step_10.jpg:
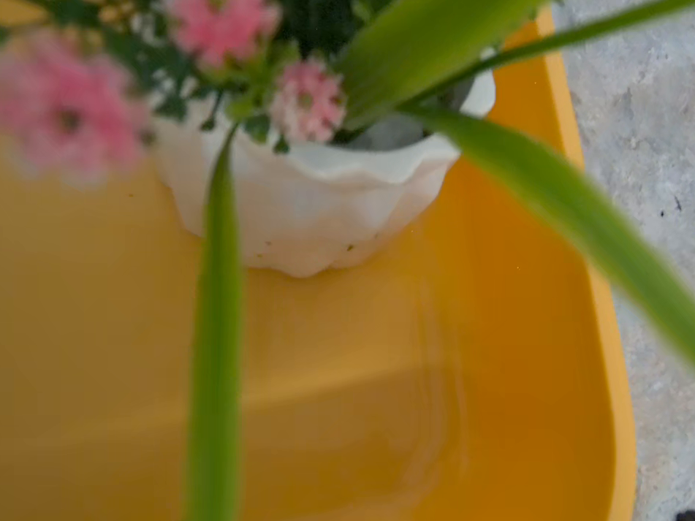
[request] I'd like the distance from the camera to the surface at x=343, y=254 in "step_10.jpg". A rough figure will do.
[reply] 16 cm
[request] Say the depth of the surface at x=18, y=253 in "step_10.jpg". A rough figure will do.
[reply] 17 cm
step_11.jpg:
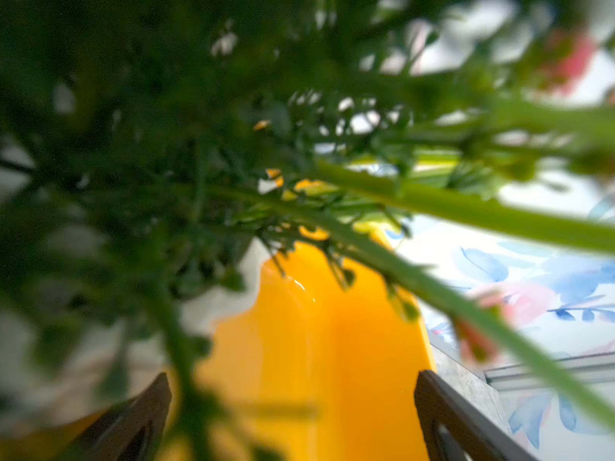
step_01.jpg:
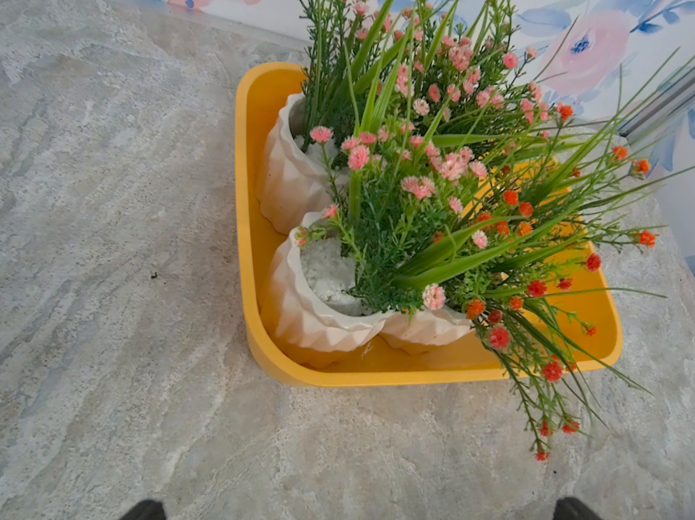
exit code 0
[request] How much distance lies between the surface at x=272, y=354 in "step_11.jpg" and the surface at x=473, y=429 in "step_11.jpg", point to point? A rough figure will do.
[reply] 10 cm
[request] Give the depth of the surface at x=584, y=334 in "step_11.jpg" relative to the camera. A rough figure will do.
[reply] 40 cm
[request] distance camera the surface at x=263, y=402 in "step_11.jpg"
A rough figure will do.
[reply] 13 cm
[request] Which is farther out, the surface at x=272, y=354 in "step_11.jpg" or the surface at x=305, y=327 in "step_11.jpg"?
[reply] the surface at x=305, y=327 in "step_11.jpg"
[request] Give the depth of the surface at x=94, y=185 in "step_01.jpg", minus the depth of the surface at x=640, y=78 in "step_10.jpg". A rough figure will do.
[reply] 6 cm
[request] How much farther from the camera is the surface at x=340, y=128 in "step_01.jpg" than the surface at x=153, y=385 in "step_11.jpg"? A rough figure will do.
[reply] 21 cm
